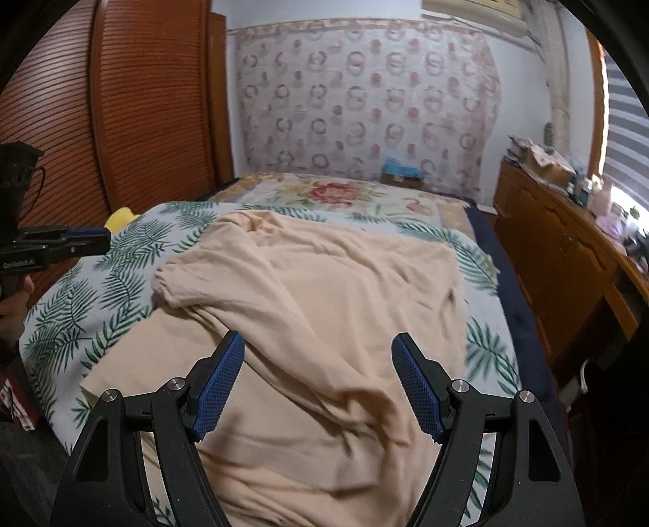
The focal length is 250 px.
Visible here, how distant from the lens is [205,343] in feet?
0.646

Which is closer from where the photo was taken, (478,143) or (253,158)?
(478,143)

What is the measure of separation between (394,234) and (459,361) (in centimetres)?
21.7

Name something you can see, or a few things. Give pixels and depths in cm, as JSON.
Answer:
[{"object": "bed", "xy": [336, 194], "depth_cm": 124.1}, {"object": "peach garment", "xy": [324, 308], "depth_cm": 22.9}]

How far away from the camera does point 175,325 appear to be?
0.208 metres

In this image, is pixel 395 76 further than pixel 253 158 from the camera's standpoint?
No

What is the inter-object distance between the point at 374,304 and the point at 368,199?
106.2 centimetres

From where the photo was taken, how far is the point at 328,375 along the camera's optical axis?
0.145 metres

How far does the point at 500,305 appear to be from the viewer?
0.230 m

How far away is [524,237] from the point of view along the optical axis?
1.202 m

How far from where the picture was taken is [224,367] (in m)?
0.088

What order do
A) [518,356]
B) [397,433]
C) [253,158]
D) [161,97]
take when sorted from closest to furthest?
[397,433] < [518,356] < [161,97] < [253,158]

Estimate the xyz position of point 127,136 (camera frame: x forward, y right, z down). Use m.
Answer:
(0.700, -0.784, -0.547)

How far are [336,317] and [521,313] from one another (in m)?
0.666

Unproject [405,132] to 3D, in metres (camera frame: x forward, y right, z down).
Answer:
(1.684, 0.695, -1.084)

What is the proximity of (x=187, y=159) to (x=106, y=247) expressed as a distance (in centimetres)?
117.8

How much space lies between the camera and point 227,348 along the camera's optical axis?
9.5 cm

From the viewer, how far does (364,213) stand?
105.4 centimetres
